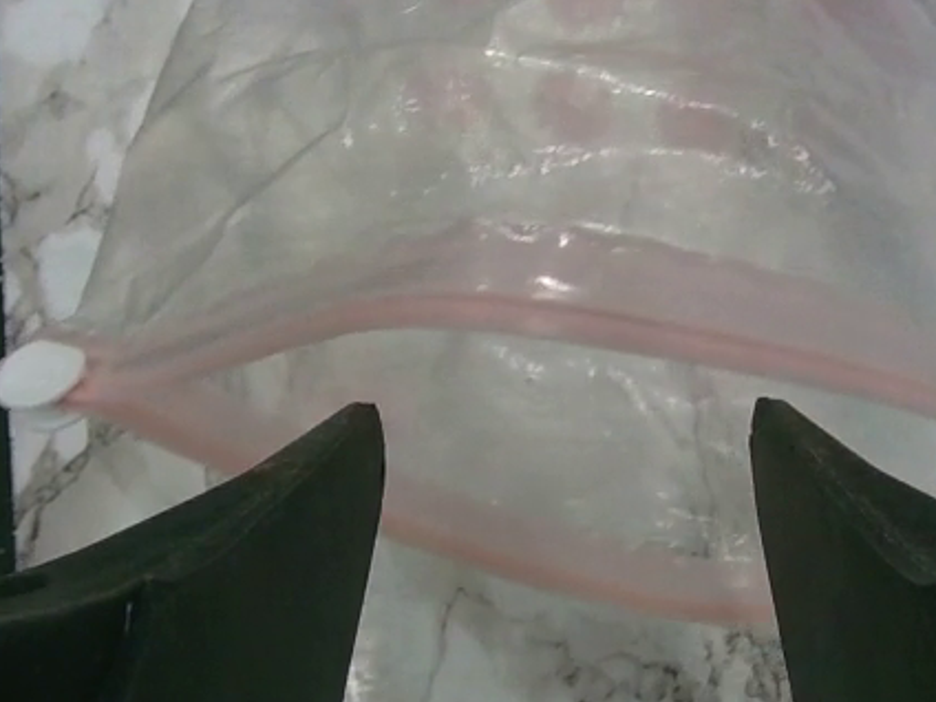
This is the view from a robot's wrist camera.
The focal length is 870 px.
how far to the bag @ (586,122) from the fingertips Close to 14.5 centimetres.
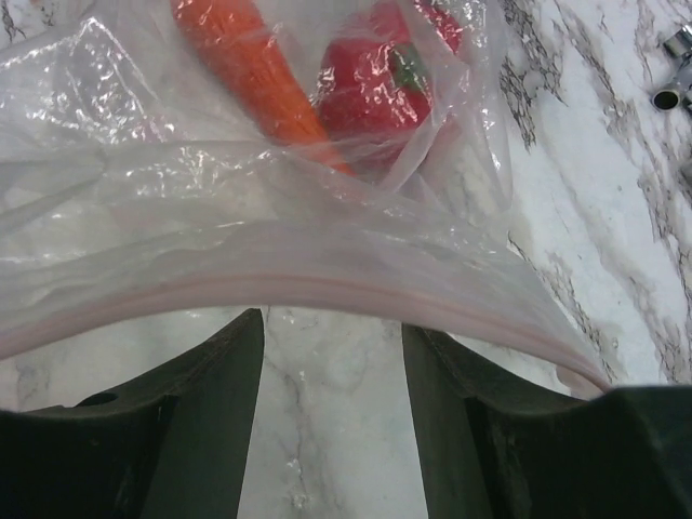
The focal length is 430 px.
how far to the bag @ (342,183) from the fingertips Close to 11.1 centimetres.
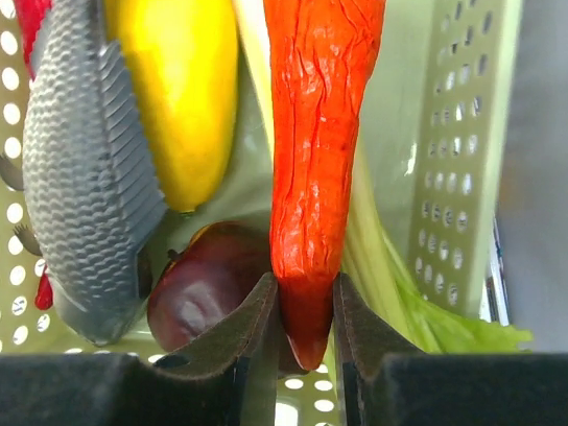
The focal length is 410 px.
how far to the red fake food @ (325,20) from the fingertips Close to 8.6 centimetres.
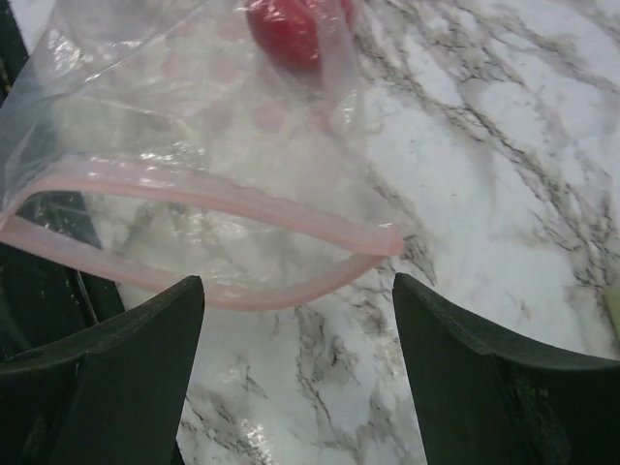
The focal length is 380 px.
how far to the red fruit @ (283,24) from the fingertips Close to 19.0 centimetres.
